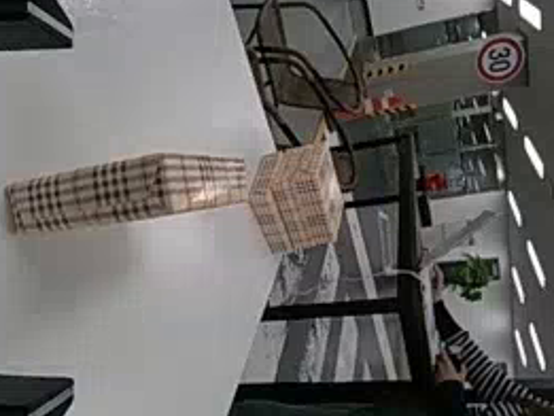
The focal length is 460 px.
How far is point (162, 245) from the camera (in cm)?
39.6
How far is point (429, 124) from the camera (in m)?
7.448
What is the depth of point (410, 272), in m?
1.192
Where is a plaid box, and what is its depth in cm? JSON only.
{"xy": [162, 185], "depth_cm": 22.5}
